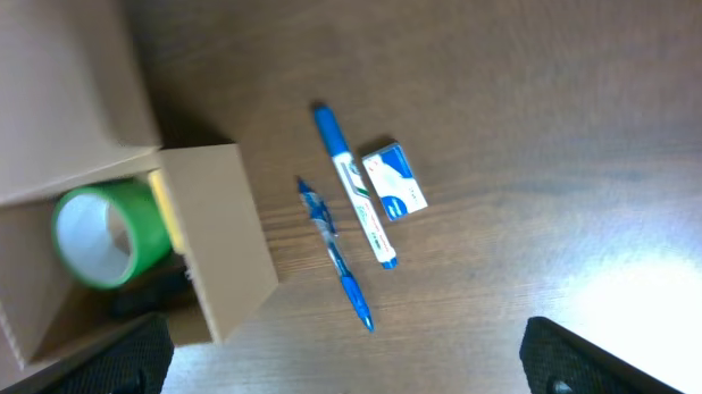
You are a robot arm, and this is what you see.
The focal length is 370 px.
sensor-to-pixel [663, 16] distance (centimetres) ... 24
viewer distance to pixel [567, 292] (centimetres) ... 29
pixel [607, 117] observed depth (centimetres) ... 26
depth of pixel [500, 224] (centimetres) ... 29
